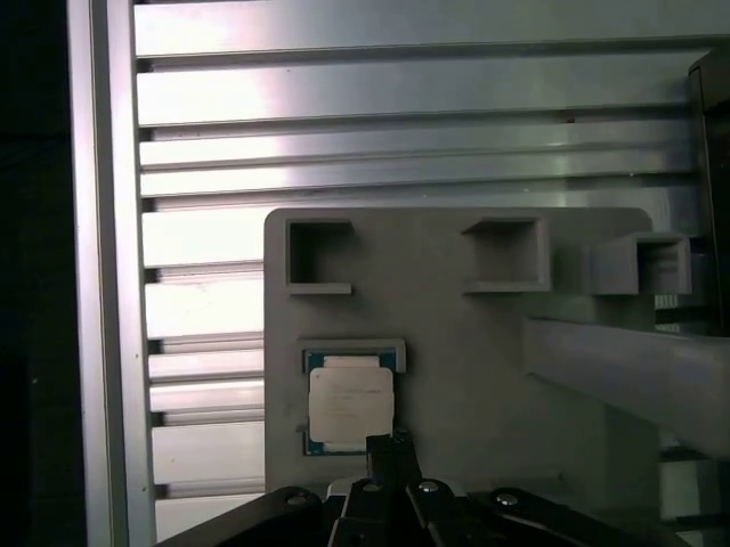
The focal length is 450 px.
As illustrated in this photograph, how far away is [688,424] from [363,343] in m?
0.15

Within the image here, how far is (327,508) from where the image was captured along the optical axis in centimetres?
11.2

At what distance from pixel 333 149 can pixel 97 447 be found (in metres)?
0.21

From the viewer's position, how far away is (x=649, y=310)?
25.3 cm

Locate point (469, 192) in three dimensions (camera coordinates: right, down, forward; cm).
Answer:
(6.1, -4.9, 25.8)

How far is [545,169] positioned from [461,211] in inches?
2.27

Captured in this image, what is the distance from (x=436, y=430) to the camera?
0.807ft

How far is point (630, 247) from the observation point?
0.21 m

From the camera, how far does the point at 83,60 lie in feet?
0.83

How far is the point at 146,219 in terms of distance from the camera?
0.25 m

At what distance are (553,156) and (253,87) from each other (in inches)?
6.94

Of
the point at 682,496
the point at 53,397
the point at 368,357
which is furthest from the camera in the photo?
the point at 53,397

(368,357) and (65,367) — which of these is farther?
(65,367)

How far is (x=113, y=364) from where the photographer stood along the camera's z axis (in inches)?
9.77

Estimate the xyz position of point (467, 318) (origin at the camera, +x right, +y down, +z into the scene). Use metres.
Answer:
(0.057, 0.022, 0.249)

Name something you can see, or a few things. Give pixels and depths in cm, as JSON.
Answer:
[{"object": "grey fixture plate", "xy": [479, 377], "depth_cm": 24.8}, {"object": "bench", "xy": [343, 114], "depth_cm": 25.6}, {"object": "cpu", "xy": [350, 406], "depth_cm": 22.9}]

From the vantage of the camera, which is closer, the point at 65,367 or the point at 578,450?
the point at 578,450

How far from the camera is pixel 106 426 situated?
0.25 m
